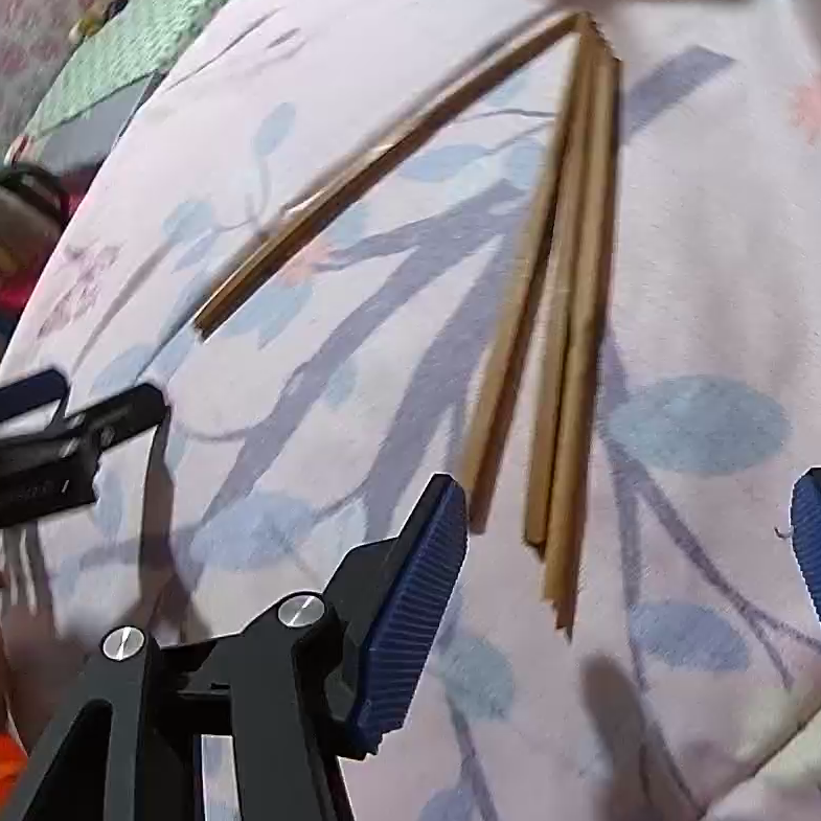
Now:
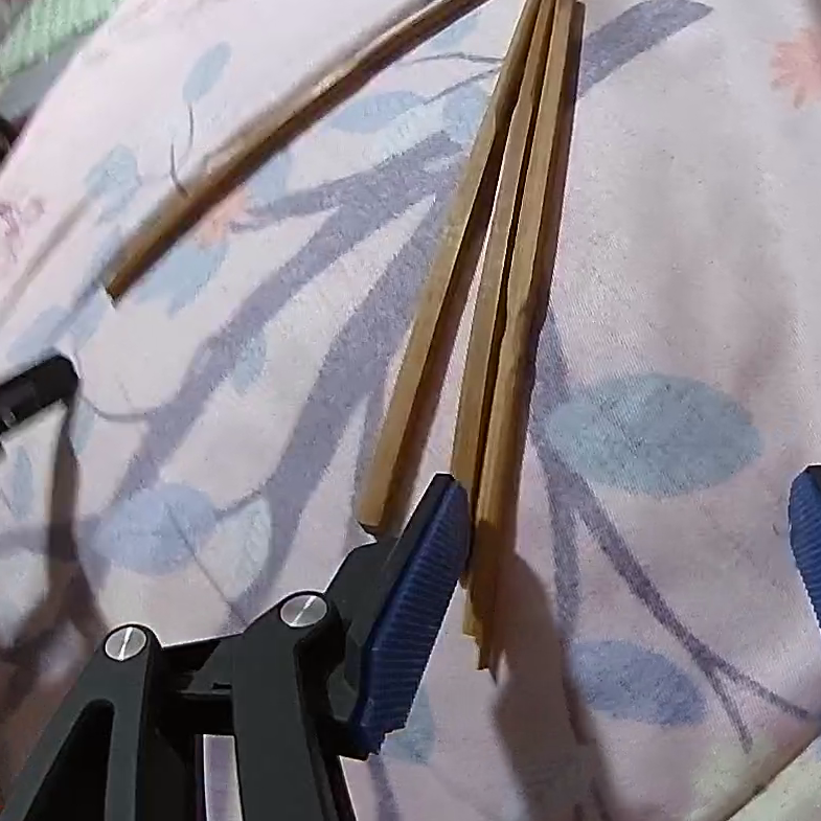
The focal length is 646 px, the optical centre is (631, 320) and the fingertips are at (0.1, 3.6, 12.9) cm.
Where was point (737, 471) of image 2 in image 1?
[771, 454]
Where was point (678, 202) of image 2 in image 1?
[714, 232]
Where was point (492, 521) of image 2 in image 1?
[566, 505]
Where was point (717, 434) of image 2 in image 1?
[754, 424]
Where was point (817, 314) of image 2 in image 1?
out of view
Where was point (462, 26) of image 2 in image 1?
[514, 85]
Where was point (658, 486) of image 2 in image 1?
[705, 469]
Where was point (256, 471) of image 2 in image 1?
[350, 476]
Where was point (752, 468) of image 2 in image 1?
[783, 451]
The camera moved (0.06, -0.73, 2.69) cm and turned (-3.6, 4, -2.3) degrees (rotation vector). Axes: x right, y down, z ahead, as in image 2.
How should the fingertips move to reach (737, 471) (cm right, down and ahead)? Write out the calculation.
In image 1: (771, 454)
Lens distortion: small
Without the rotation = (771, 454) rotated by (3.6, -4, 2.3) degrees = (719, 415)
Parallax in y = 415 − 471 = -56 px
Pixels from centre = 415 − 320 = 95 px
Depth = (focal length × move down − pixels from centre × move ahead) / parallax = (646 × (-0.73) − 95 × 2.69) / (-56) = (-471.58 − 255.55) / (-56) = -727.13 / (-56) = 13.0 cm
Right of the camera = (x − centre x) × depth / focal length = (737 − 631) × 13.0 / 646 = 2.1 cm
Down from the camera = (y − centre y) × depth / focal length = (471 − 320) × 13.0 / 646 = 3.0 cm
Offset = (right, down, depth) − fingertips = (2.1, 3.0, 13.0) − (0.1, 3.6, 12.9) = (2.0, -0.6, 0.1) cm
If I closed now, would that point be between the fingertips? maybe
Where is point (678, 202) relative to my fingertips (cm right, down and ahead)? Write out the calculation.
In image 1: (714, 232)
Lens distortion: small
Without the rotation = (714, 232) rotated by (3.6, -4, 2.3) degrees = (673, 194)
Parallax in y = 194 − 202 = -8 px, too small to triangulate
Depth by eye ≈ 16.0 cm
Right of the camera = (x − centre x) × depth / focal length = (678 − 631) × 16.0 / 646 = 1.2 cm
Down from the camera = (y − centre y) × depth / focal length = (202 − 320) × 16.0 / 646 = -2.9 cm
Offset = (right, down, depth) − fingertips = (1.2, -2.9, 16.0) − (0.1, 3.6, 12.9) = (1.1, -6.5, 3.1) cm
If I closed now, would that point be between the fingertips? no
